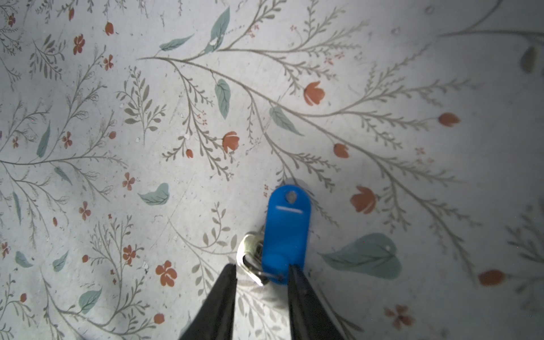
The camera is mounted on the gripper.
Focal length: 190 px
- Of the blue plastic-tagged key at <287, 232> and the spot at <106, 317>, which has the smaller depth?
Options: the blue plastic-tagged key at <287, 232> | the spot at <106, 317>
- the blue plastic-tagged key at <287, 232>
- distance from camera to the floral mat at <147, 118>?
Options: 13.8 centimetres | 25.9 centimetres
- 13.8 centimetres
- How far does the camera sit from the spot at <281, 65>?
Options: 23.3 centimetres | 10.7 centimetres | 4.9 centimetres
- 10.7 centimetres
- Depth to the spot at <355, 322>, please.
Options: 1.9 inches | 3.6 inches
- 3.6 inches
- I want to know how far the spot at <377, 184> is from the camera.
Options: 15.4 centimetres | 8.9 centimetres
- 8.9 centimetres
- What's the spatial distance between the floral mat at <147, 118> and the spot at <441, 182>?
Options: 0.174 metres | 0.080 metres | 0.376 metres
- 0.174 metres
